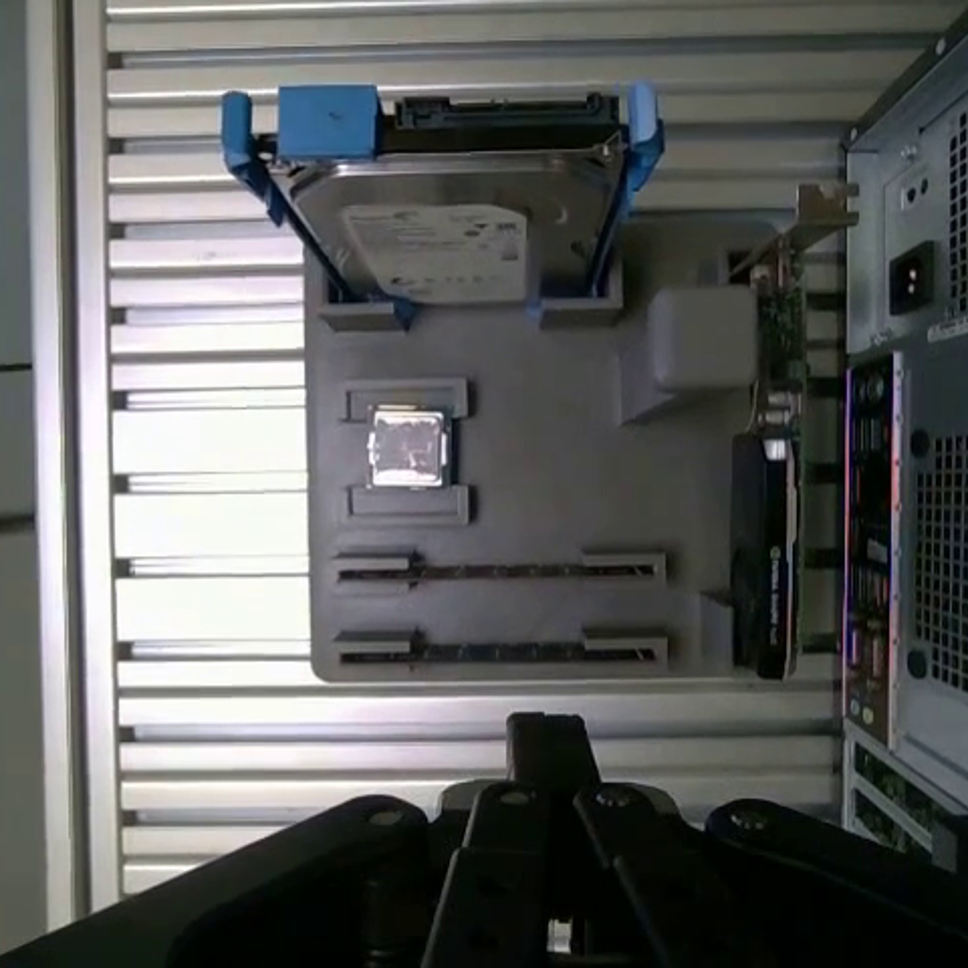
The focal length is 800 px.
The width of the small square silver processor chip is 3.4 centimeters.
